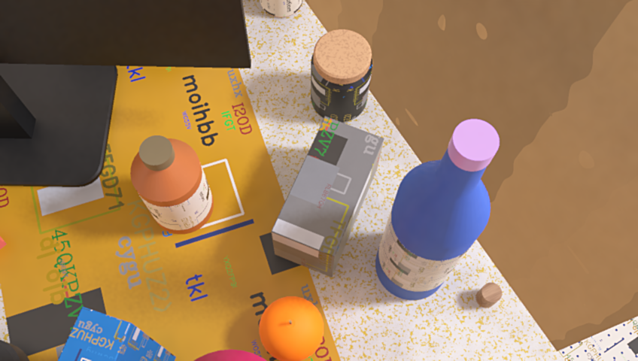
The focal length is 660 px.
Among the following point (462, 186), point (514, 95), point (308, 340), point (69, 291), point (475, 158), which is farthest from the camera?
point (514, 95)

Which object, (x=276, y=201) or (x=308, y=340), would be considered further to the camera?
(x=276, y=201)

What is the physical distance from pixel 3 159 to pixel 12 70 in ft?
0.379

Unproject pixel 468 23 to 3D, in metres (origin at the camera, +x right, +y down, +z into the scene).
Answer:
(0.210, -0.221, 0.935)

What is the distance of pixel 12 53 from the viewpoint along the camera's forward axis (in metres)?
0.635

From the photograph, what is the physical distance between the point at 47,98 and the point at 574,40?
23.91 inches

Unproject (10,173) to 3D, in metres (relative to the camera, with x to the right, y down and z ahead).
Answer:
(-0.340, -0.008, 0.731)

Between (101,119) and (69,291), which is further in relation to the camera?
(101,119)

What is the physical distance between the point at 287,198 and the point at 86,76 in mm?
309

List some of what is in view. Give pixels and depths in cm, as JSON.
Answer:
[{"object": "cylinder", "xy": [488, 295], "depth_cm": 66.7}, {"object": "jar", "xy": [341, 74], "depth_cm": 68.1}, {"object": "box", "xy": [326, 196], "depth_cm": 65.1}, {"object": "bottle", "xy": [172, 184], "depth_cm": 61.8}]

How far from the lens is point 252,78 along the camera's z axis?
79.3cm

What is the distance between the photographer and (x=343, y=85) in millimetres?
695

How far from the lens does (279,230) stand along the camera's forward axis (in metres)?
0.637

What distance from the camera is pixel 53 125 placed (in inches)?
29.69

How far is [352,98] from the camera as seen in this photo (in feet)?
2.361

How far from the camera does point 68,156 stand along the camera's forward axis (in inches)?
29.10

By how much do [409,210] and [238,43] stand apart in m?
0.231

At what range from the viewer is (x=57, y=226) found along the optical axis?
2.355 feet
